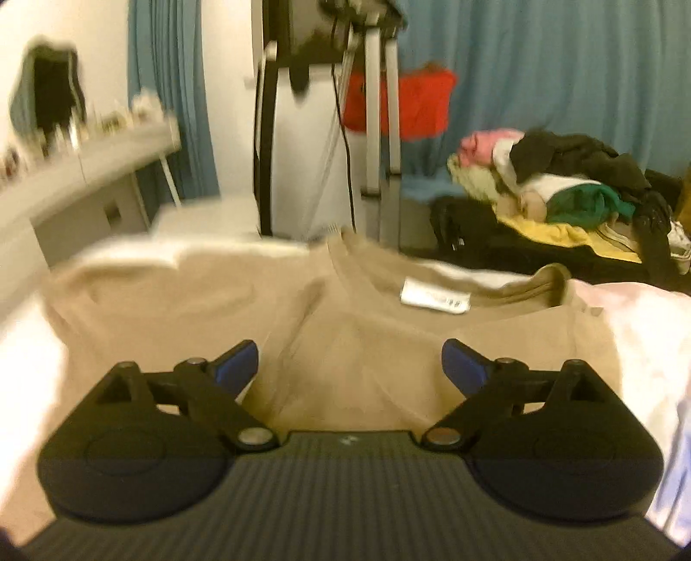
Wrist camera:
What's the range from the camera to the white label at (434,298)?

23.1 centimetres.

Report the depth value at the point at (108,298).

21.8 centimetres.

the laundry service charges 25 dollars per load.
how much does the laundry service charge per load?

it charges 25 dollars per load.

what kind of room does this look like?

a bedroom

How far away from the viewer does the point at (117,386) sit?

6.8 centimetres.

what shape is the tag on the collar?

roughly rectangular

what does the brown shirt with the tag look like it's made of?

soft fabric

i need the depth for the point at (356,83)

72.1 centimetres.

